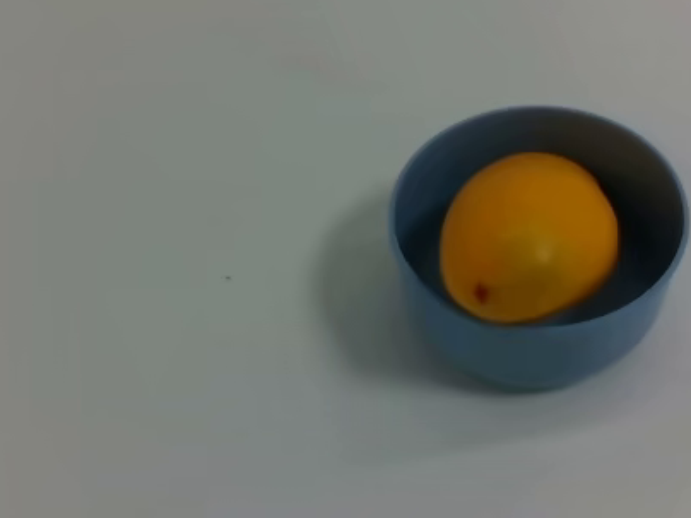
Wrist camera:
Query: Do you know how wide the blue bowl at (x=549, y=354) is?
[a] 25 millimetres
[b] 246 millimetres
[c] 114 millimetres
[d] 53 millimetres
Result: c
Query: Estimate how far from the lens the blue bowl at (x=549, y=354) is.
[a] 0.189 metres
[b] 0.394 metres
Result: b
